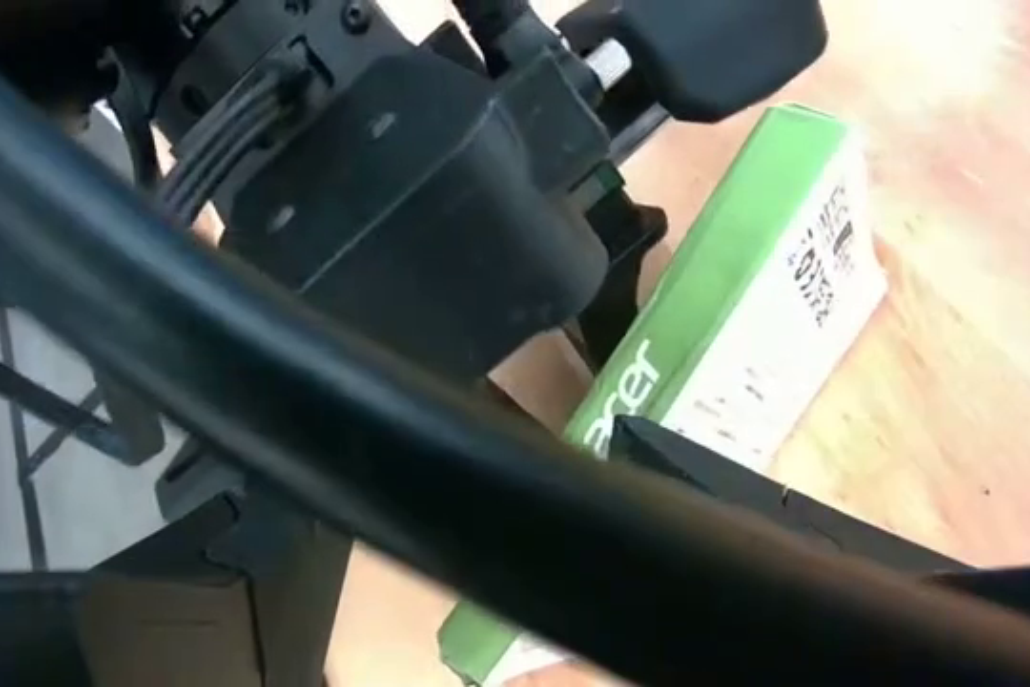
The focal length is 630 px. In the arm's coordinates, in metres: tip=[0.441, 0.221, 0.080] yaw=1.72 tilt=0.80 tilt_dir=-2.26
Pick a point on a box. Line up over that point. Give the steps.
Box: pixel (750, 323)
Going straight down, the gripper lands at: (643, 459)
Gap right in the image ~ 0.038 m
Gap up in the image ~ 0.024 m
Image right, in the arm's axes = (cos(yaw), sin(yaw)) = (cos(1.72), sin(1.72)) = (-0.149, 0.989)
Image up, in the arm's axes = (-sin(yaw), cos(yaw)) = (-0.989, -0.149)
Move = gap right * image right + gap up * image up = 0.038 * (-0.149, 0.989) + 0.024 * (-0.989, -0.149) = (-0.029, 0.034) m
Target = tip + move = (0.441, 0.221) + (-0.029, 0.034) = (0.412, 0.255) m
Distance to move = sqrt((-0.029)**2 + 0.034**2) = 0.045 m
Lined up before moving (within 0.02 m)? 0.045 >= 0.02, so no
